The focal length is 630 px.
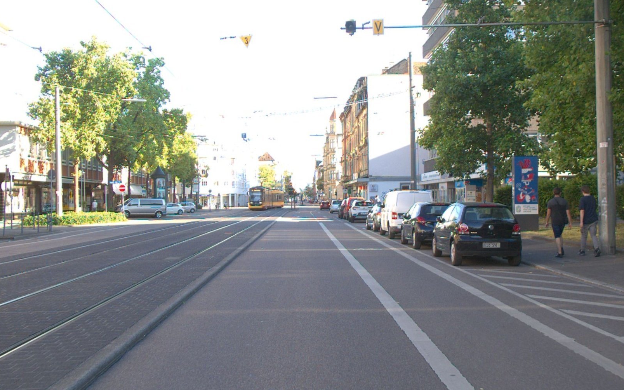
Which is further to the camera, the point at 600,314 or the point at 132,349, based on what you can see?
the point at 600,314

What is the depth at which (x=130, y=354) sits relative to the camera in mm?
6429

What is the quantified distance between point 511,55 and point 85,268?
22.2 metres

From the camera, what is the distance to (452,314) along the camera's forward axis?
8839 mm

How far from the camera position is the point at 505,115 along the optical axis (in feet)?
107

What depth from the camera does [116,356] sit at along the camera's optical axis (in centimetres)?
631

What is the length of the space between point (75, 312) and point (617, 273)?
1039cm

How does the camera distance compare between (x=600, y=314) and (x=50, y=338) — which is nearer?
(x=50, y=338)

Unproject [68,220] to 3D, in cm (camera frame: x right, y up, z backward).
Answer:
(-1885, -192, -4870)

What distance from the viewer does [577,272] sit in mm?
13325

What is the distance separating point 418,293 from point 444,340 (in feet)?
11.9

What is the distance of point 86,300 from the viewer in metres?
10.2

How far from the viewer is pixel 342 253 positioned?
61.4 ft

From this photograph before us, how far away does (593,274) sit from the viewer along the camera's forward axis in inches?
505

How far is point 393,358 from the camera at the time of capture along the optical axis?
6.47 metres

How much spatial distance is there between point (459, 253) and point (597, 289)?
13.5ft

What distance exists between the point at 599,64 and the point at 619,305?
8.80 meters

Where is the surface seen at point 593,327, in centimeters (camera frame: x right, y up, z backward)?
(359, -161, -796)

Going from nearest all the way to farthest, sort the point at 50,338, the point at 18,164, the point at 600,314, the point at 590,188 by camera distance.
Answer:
the point at 50,338 < the point at 600,314 < the point at 590,188 < the point at 18,164

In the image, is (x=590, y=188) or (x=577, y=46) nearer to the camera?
(x=590, y=188)

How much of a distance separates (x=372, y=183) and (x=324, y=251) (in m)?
56.3

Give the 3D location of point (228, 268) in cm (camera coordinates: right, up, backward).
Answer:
(-194, -162, -1454)

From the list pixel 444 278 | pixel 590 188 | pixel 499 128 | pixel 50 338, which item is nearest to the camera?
pixel 50 338
